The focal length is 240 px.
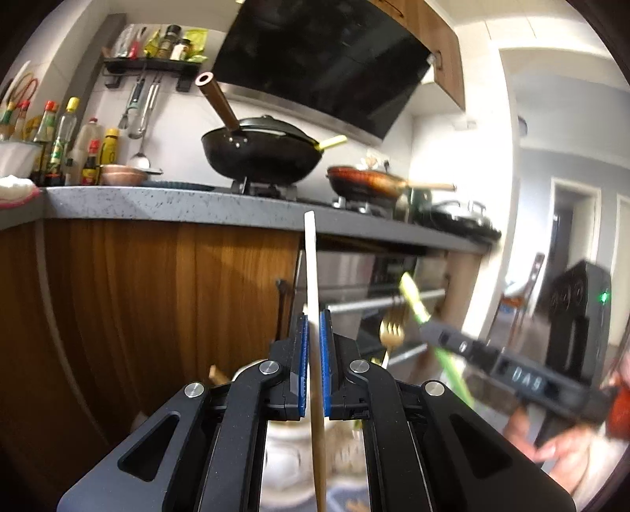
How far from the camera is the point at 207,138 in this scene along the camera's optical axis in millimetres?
517

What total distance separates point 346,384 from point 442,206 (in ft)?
3.287

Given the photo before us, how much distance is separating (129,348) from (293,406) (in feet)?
1.335

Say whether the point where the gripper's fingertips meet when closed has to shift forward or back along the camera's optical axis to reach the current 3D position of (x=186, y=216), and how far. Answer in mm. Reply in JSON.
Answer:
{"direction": "forward", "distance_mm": 167}

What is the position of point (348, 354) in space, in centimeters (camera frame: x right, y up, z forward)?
(1.3, -3.7, 9.0)

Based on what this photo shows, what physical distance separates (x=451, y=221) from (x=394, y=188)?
27.7 cm

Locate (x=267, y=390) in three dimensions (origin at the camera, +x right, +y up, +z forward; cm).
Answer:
(-1.6, -4.4, 7.2)

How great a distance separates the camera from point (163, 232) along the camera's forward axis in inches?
12.08

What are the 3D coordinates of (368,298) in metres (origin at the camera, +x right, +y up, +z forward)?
(0.131, -0.094, 0.581)

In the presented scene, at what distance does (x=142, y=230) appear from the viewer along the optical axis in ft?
0.941

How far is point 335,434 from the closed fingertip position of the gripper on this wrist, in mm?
111

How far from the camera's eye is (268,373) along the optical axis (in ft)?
0.247

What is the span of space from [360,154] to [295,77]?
54.0cm

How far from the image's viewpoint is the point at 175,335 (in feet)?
1.150

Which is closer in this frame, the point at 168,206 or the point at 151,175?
the point at 168,206

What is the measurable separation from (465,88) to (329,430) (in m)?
1.630

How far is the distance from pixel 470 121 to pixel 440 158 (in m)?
0.301

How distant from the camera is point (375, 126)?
104.2cm

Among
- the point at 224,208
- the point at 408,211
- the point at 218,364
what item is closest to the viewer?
the point at 224,208

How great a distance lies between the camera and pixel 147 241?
0.296m

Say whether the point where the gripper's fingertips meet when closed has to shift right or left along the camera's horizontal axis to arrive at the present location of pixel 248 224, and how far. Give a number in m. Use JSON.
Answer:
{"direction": "left", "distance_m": 0.100}

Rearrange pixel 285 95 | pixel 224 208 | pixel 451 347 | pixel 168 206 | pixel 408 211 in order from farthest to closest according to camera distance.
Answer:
pixel 408 211 > pixel 285 95 > pixel 224 208 > pixel 168 206 > pixel 451 347

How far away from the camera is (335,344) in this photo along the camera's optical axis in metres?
0.094

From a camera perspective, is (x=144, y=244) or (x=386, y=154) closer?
(x=144, y=244)

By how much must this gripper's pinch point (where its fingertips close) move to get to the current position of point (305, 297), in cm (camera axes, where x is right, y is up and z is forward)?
(-2.0, -4.0, 34.7)

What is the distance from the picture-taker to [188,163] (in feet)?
2.471
